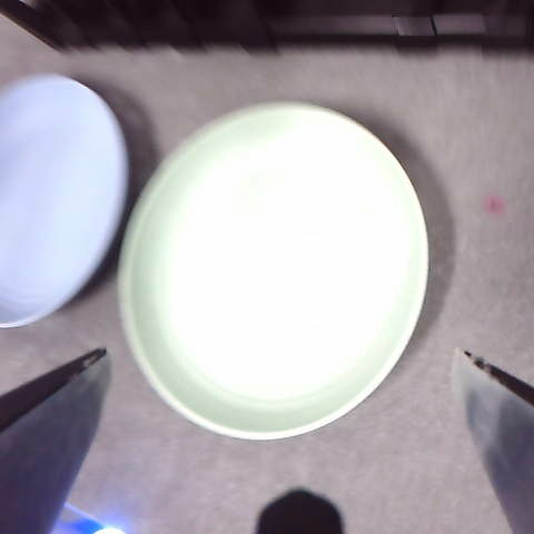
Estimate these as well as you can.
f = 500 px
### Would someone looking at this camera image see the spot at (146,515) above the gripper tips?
no

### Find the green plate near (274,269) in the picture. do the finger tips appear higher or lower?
lower

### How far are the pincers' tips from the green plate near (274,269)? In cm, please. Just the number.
20.2

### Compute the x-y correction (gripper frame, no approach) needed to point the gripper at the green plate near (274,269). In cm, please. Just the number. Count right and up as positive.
-1.3, -4.8

